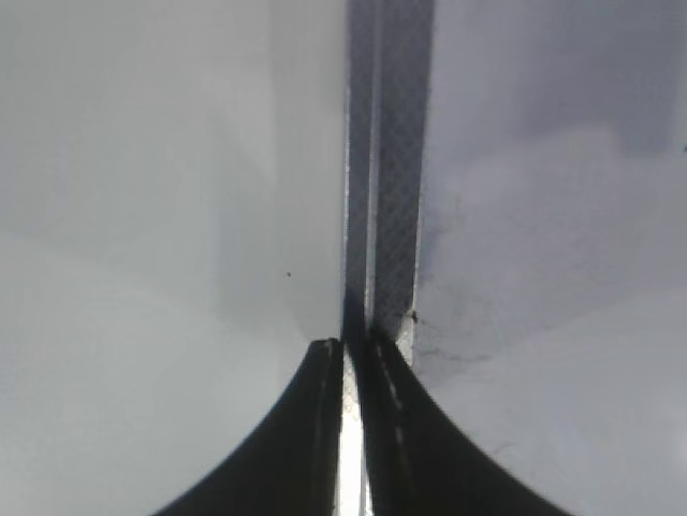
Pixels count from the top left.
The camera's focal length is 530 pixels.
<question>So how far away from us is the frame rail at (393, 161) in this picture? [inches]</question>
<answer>4.8</answer>
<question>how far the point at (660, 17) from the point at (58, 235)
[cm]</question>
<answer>14.6</answer>
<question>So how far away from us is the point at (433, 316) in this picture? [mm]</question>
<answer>136</answer>
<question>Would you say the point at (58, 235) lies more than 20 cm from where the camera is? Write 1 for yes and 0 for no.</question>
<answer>0</answer>
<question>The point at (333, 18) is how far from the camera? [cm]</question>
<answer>11.4</answer>
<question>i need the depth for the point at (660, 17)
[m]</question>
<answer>0.113</answer>
